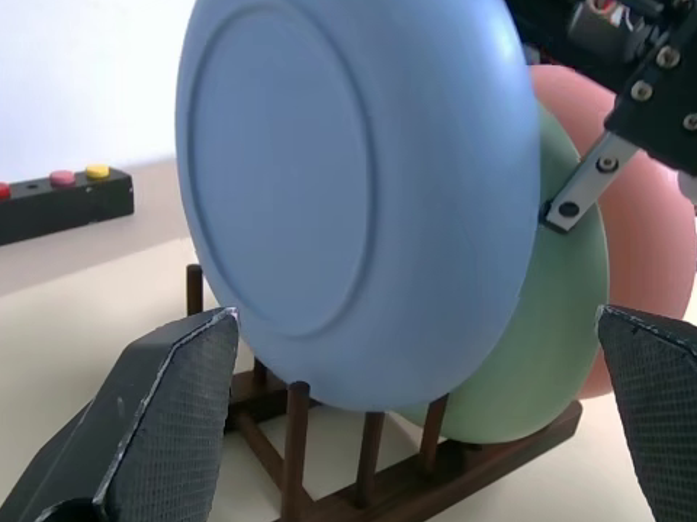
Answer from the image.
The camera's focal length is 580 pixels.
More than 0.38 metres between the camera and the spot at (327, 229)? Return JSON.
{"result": false}
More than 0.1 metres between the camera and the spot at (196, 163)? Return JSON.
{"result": true}
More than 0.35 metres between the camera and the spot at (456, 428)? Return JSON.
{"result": false}
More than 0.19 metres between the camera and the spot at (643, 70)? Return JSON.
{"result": false}
